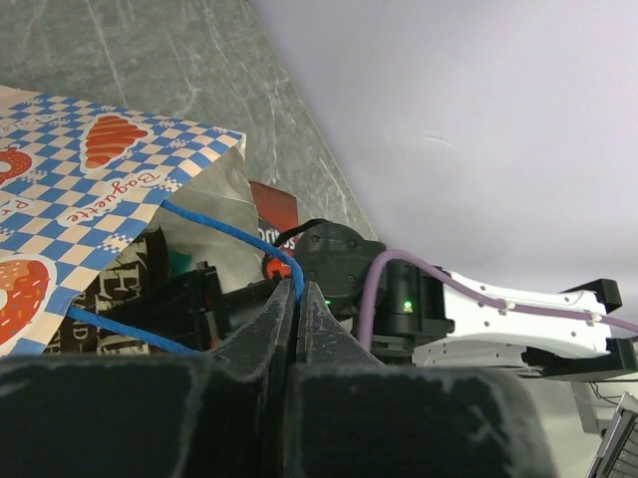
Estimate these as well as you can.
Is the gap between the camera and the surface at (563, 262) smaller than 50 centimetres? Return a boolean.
false
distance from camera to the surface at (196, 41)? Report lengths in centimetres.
65.9 centimetres
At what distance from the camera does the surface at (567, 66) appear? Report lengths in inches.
23.9 inches
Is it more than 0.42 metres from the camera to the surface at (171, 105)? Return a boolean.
true
